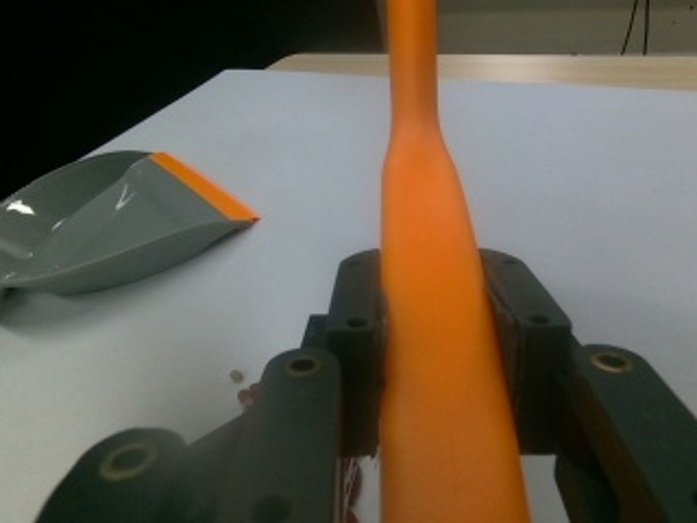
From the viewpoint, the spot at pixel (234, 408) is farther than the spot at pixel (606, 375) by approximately 13.8 centimetres.
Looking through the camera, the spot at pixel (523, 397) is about 7.6 centimetres away.
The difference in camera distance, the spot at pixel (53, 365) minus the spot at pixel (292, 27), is -81.9 centimetres.
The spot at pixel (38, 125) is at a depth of 83.1 centimetres.
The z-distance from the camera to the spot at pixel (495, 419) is 7.3 centimetres.
